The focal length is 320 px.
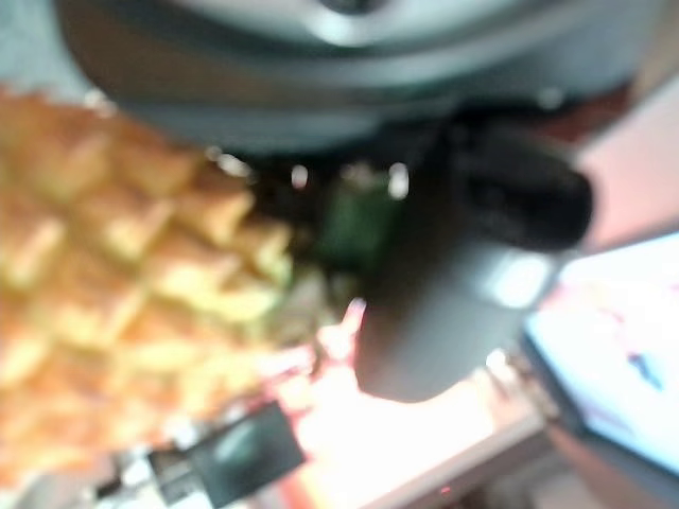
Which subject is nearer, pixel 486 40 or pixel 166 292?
pixel 486 40

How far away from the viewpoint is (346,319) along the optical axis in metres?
0.091

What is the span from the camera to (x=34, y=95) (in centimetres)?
7.4

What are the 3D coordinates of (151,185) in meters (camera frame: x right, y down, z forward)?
(-0.049, -0.020, 0.077)

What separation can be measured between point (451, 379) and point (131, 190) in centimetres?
8.7

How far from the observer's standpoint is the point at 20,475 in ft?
0.262

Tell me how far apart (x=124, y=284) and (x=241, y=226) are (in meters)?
0.030

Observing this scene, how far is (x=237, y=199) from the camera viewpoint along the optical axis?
86 mm

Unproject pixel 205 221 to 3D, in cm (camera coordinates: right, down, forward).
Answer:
(-3.8, -1.2, 8.3)

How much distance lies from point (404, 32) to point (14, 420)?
0.110 meters

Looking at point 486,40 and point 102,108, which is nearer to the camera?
point 486,40

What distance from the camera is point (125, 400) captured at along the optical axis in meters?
0.080

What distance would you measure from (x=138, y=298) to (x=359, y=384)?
5.9 centimetres

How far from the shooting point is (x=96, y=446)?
8.3 cm

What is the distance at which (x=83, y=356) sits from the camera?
0.234 feet

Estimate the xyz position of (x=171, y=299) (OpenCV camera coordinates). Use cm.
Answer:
(-4.3, 0.8, 7.6)

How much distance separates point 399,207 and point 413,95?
0.075 ft

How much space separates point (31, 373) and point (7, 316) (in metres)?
0.014

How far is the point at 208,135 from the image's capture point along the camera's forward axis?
61mm

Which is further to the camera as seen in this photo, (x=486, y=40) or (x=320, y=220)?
(x=320, y=220)

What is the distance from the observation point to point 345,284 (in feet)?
0.289
